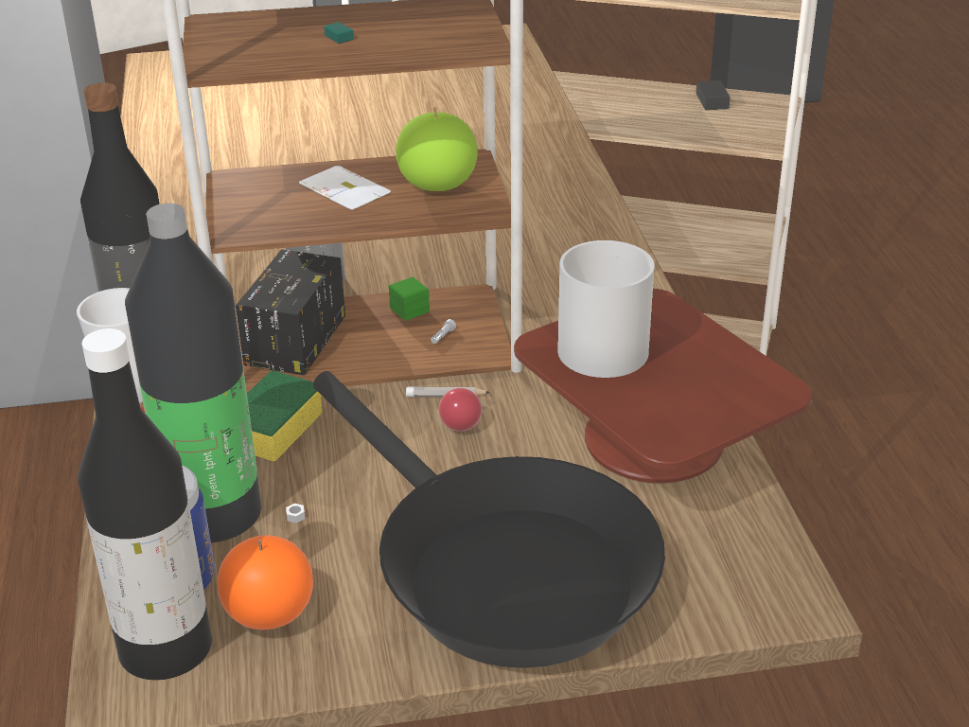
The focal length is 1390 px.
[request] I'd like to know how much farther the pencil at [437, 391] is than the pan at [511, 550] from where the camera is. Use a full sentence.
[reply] The depth offset of the pencil at [437, 391] relative to the pan at [511, 550] is 0.6 feet.
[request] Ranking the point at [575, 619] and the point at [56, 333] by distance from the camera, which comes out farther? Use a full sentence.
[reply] Comparing the point at [575, 619] with the point at [56, 333], the object at greater depth is the point at [56, 333].
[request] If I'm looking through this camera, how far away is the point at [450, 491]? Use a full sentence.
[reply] From where the picture was taken, the point at [450, 491] is about 4.1 feet away.
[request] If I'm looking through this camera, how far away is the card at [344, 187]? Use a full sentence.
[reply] Looking through the camera, the card at [344, 187] is about 4.7 feet away.
